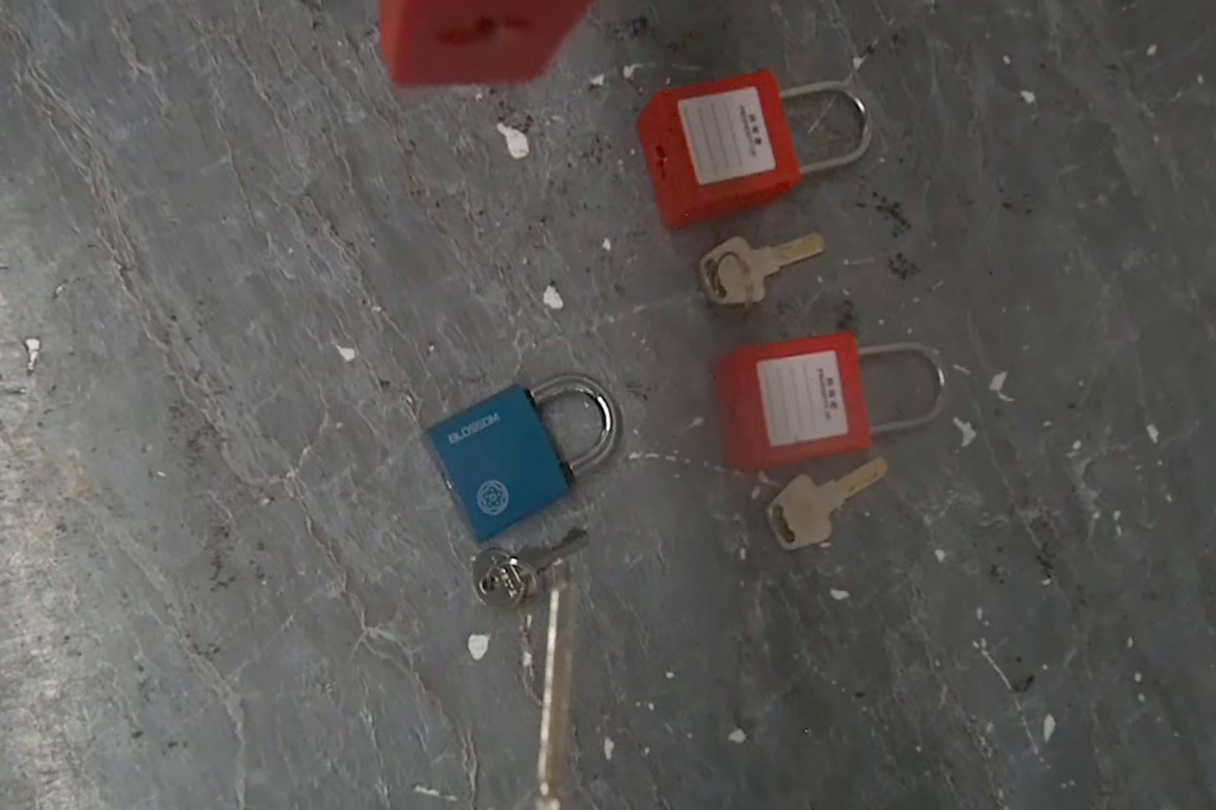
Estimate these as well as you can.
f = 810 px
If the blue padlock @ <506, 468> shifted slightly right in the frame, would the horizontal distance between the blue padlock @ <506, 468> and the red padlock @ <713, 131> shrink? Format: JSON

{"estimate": "yes"}

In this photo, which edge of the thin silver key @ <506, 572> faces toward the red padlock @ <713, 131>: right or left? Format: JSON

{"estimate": "right"}

